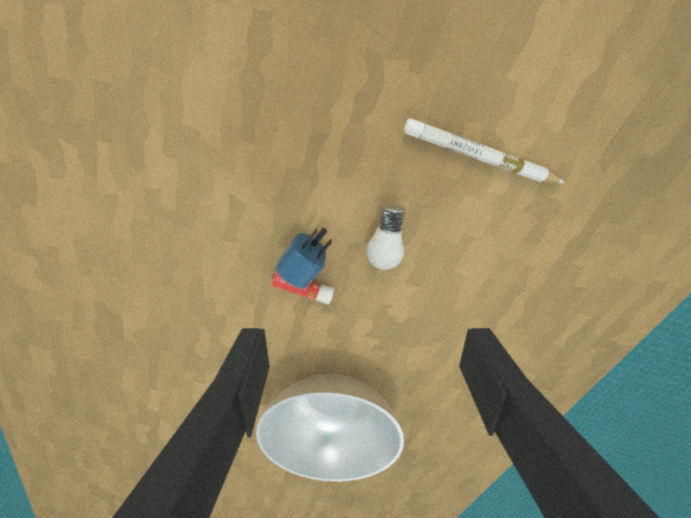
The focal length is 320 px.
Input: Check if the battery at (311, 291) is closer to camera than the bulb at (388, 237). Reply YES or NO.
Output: NO
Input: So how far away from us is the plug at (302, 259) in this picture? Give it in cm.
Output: 21.7cm
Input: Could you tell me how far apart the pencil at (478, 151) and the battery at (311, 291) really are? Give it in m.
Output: 0.158m
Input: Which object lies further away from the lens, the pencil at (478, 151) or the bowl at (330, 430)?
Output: The bowl
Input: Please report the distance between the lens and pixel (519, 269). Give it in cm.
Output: 25.6cm
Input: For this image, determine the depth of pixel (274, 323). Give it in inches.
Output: 11.6in
